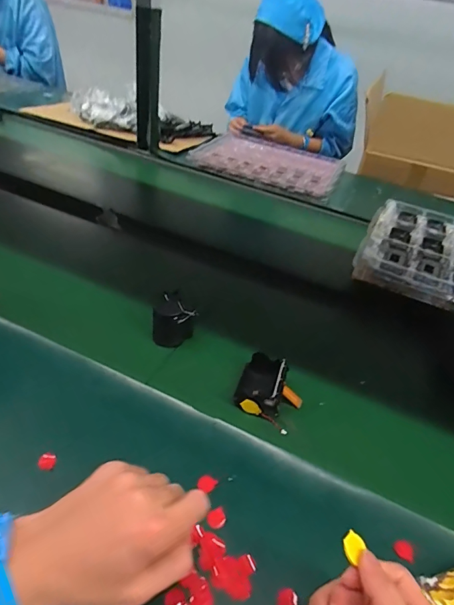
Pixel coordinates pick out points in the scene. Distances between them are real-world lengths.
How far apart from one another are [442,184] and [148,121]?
80.0 centimetres

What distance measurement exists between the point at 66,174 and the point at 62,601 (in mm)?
981

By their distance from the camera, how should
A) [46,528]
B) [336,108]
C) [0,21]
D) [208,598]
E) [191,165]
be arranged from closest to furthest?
1. [46,528]
2. [208,598]
3. [191,165]
4. [336,108]
5. [0,21]

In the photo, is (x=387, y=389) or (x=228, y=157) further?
(x=228, y=157)

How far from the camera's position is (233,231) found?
104.5 cm

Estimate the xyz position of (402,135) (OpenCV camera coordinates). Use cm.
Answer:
(47.6, -45.3, 112.8)

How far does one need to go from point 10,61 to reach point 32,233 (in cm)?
125.0

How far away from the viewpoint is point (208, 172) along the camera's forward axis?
1039 millimetres

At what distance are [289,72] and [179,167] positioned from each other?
17.90 inches

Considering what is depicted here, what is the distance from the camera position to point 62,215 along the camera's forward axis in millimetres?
811

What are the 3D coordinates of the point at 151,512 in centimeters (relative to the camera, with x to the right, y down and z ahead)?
(-4.8, 13.4, 26.5)

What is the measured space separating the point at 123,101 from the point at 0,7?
829 mm

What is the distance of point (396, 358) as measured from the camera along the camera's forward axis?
0.79m

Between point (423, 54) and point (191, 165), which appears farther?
point (423, 54)

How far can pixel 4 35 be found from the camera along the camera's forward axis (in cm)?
159.3

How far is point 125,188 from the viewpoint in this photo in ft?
3.36

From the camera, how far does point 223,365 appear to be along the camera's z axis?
0.53 meters

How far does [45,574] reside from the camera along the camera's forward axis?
25.4 centimetres

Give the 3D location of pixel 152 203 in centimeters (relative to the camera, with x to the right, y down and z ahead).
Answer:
(-18.6, -25.0, 104.6)

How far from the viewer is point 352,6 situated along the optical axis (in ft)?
4.79

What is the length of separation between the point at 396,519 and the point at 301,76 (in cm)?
125.5

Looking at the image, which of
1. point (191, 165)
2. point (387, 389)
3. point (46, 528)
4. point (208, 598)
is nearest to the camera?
point (46, 528)

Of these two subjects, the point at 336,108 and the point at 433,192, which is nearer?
the point at 433,192
